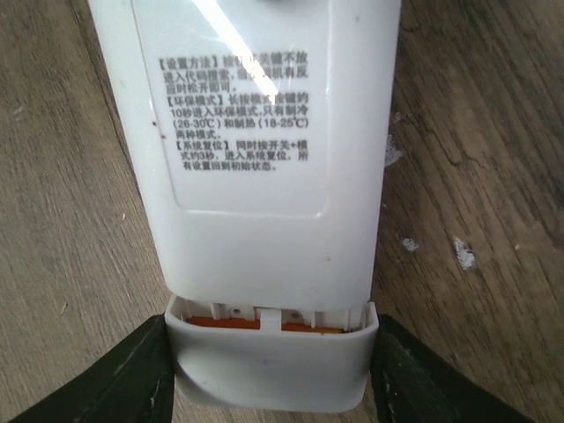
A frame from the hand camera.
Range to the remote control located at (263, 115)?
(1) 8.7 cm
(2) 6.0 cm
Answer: 2
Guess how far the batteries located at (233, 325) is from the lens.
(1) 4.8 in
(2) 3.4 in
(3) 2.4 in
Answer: 2
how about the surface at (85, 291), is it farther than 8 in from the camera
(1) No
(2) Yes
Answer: 1
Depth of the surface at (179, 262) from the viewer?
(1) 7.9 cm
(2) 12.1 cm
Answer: 1
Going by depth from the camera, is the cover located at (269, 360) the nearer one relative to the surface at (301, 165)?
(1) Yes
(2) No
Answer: 2
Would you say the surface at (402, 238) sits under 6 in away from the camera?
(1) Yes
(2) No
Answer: 1
